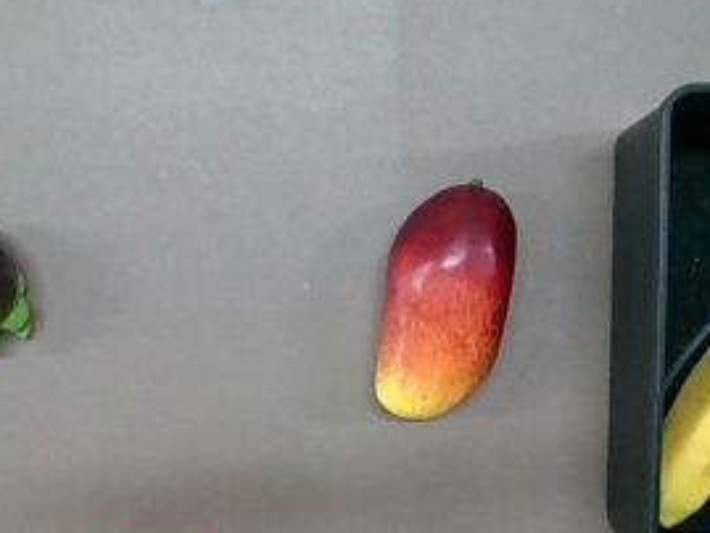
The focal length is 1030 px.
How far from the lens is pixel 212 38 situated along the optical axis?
1.767ft

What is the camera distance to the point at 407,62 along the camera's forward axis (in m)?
0.55

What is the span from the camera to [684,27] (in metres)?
0.55

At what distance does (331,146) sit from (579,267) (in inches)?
5.82

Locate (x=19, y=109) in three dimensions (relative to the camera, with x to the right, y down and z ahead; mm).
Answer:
(-175, -81, 534)

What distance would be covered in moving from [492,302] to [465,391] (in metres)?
0.05

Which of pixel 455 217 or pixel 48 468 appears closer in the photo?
pixel 455 217

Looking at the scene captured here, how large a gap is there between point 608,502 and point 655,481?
100 mm

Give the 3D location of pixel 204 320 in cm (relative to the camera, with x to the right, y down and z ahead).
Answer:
(-8.1, 3.0, 54.5)

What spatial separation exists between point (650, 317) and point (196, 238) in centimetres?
23.3

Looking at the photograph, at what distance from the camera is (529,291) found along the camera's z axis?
0.56 metres

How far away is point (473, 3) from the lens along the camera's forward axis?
546 millimetres

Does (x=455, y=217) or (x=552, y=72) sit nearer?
(x=455, y=217)

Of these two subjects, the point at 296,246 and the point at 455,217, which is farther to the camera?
the point at 296,246

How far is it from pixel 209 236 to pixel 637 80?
0.24 metres

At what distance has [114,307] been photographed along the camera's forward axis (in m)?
0.54

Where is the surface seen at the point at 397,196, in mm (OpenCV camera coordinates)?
(22, -36, 548)

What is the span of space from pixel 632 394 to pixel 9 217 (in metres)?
0.33

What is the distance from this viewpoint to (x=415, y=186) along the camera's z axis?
549 mm

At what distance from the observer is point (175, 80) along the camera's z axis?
538mm

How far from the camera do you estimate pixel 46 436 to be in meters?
0.54
